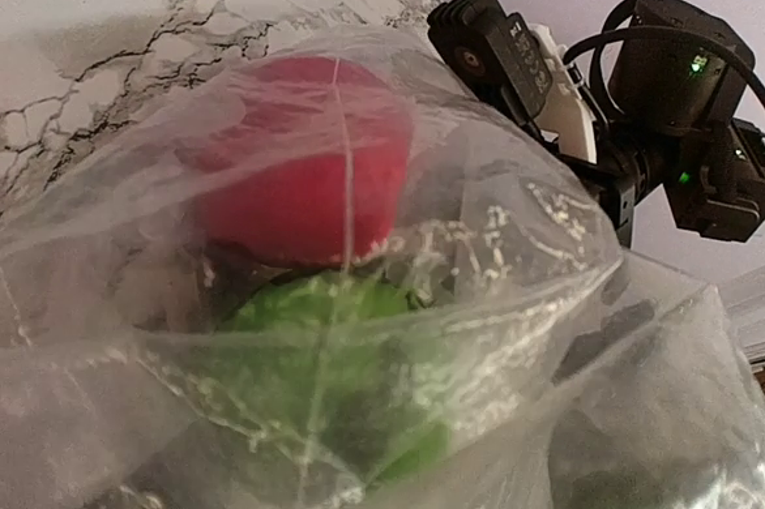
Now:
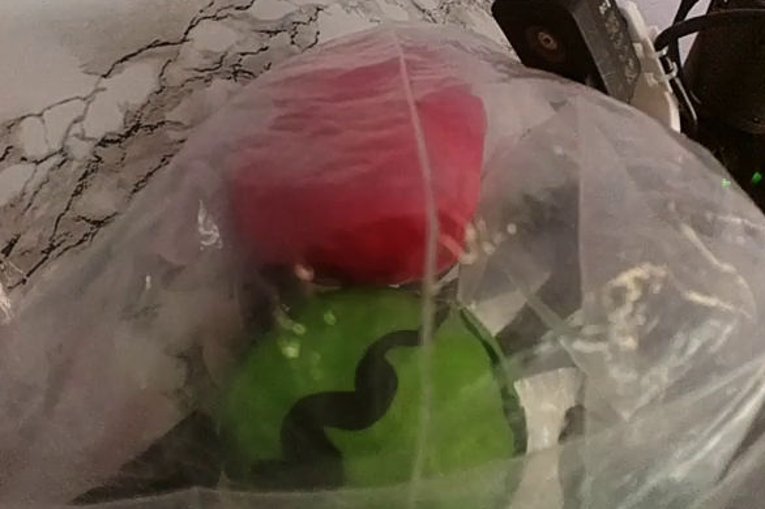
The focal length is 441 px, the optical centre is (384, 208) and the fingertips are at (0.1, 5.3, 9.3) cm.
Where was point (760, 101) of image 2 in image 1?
[675, 106]
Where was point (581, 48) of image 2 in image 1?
[496, 64]
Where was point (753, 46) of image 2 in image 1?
[664, 58]
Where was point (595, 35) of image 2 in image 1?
[507, 53]
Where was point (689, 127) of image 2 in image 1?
[602, 129]
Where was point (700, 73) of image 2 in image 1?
[622, 82]
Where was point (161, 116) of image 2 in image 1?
[125, 117]
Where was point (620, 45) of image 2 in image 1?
[531, 60]
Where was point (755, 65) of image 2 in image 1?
[667, 75]
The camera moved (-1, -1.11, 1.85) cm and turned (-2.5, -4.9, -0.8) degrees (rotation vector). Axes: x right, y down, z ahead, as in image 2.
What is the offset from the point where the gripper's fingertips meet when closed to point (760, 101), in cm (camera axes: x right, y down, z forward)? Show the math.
In image 1: (675, 106)
Lens distortion: too large to triangulate
Depth: about 13.8 cm
Right of the camera: about 16.2 cm
Down from the camera: about -4.6 cm
From the fingertips = (right, down, depth) - fingertips = (16.2, -4.6, 13.8) - (0.1, 5.3, 9.3) = (16.1, -9.9, 4.5) cm
Between the fingers? no
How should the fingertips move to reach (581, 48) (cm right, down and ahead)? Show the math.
In image 1: (496, 64)
Lens distortion: too large to triangulate
Depth: about 11.4 cm
Right of the camera: about 5.8 cm
Down from the camera: about -4.6 cm
From the fingertips = (right, down, depth) - fingertips = (5.8, -4.6, 11.4) - (0.1, 5.3, 9.3) = (5.7, -9.9, 2.1) cm
Between the fingers? no
